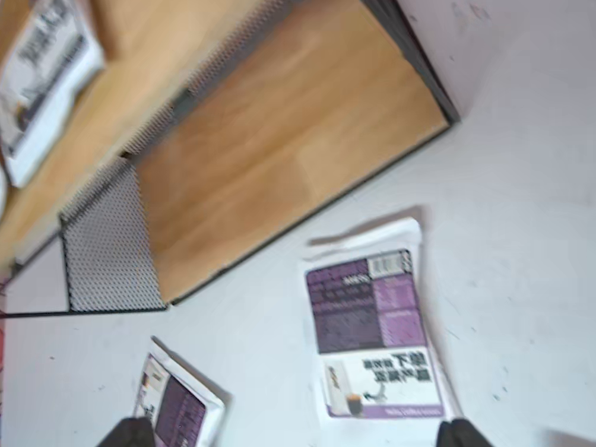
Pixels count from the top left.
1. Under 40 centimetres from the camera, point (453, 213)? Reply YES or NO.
YES.
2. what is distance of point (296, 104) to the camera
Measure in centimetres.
Estimated at 31.4 centimetres.
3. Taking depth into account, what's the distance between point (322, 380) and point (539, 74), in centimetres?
Straight line: 23.5 centimetres.
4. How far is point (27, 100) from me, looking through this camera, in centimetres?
I'd estimate 20.0 centimetres.
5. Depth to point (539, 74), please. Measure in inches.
It's roughly 9.2 inches from the lens.
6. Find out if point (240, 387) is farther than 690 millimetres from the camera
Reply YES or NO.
NO.
